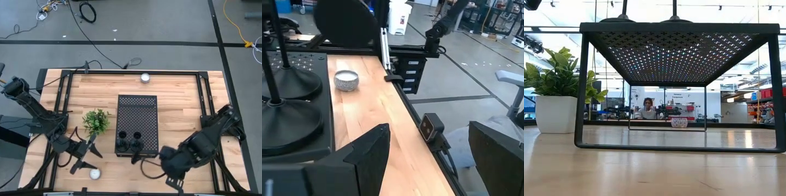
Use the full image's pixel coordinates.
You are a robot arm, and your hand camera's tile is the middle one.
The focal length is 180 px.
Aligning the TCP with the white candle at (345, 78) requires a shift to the left.
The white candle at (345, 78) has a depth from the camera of 18.1 inches.
